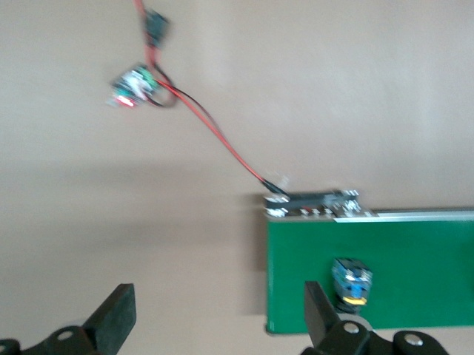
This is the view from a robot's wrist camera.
Could you tell me how long the green-capped button at pixel (350, 281) is in the real world? No need to be exact.
approximately 3 inches
Determine whether the green-capped button at pixel (350, 281) is narrower than 3 inches. (Y/N)
Y
